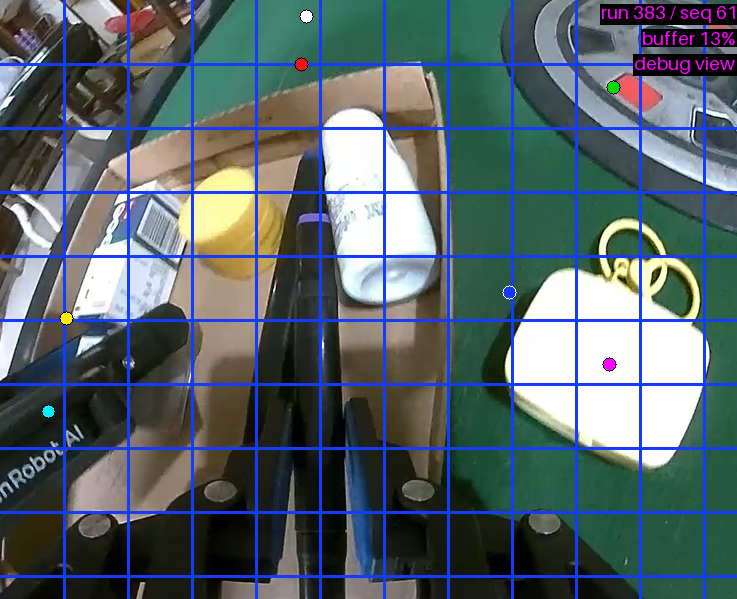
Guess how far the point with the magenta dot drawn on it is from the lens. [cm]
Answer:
9.8
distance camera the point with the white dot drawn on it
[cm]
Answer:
26.9
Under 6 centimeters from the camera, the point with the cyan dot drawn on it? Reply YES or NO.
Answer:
NO
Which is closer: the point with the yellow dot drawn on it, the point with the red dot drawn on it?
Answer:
point with the yellow dot drawn on it
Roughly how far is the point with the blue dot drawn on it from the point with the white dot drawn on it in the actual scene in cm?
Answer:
27.1
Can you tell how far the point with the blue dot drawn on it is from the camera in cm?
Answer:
13.8
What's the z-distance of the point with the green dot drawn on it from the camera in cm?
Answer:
15.4
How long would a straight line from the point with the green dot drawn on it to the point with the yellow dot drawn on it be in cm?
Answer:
30.9
